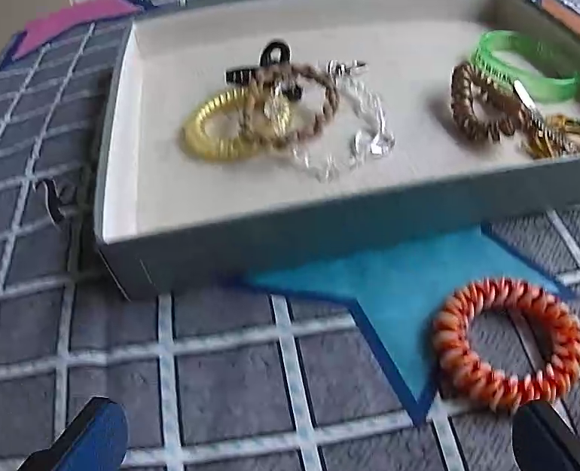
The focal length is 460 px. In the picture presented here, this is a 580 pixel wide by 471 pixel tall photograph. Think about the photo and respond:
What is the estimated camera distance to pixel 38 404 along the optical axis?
0.145 m

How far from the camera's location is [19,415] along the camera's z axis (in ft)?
0.468

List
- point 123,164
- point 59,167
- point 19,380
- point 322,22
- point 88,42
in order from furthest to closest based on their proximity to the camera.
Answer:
point 88,42
point 322,22
point 59,167
point 123,164
point 19,380

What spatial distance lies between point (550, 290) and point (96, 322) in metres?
0.178

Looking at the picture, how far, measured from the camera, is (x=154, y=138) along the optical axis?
9.32 inches

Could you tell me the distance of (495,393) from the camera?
0.431 feet

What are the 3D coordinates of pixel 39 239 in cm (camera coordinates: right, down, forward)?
(-11.9, 0.0, 19.9)

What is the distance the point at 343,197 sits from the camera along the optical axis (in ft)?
0.499

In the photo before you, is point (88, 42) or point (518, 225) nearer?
point (518, 225)

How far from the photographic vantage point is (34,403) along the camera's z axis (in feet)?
0.478

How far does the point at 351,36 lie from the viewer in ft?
0.988

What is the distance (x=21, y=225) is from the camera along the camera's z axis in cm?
20.8

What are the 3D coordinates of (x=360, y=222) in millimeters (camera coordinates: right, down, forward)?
(25, -5, 164)

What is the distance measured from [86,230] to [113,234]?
0.044 meters

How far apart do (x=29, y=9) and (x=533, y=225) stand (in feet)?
3.429

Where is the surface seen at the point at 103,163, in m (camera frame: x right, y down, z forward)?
(-0.075, -0.030, 0.176)

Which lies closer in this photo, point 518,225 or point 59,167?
point 518,225

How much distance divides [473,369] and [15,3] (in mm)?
1079

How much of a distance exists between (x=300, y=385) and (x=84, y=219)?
127mm

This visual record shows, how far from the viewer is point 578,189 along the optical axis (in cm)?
18.0

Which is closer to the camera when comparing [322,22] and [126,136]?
[126,136]

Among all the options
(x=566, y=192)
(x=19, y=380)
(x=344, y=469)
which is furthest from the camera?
(x=566, y=192)

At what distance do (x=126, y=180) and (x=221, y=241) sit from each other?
0.243ft
